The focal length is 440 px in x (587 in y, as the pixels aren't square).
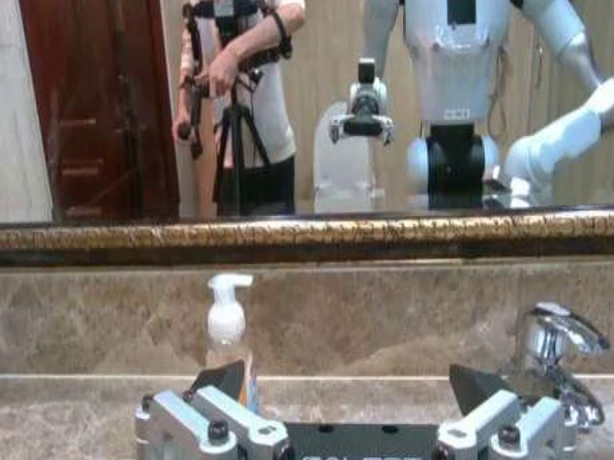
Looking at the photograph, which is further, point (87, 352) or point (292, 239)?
point (87, 352)

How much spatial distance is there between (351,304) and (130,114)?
5.587 feet

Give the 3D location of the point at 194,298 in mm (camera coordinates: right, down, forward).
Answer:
(-157, 71, 617)

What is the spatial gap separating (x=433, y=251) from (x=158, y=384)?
0.412 metres

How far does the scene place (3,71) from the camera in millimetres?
1152

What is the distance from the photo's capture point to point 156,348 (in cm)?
64.2

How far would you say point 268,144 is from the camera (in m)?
1.180

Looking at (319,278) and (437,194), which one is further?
(437,194)

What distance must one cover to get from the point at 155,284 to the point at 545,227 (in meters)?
0.522

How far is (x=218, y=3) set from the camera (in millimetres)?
1024

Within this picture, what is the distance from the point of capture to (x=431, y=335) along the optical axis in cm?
59.0

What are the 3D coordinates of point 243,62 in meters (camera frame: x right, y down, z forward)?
(-0.138, -0.277, 0.963)

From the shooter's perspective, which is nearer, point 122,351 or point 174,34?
point 122,351

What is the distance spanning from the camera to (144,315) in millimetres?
633

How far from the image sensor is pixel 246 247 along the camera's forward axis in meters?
0.590

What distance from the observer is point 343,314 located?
1.971 feet

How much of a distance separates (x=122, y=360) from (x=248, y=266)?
226 millimetres

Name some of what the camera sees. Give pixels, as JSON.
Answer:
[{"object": "mirror", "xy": [321, 68]}]
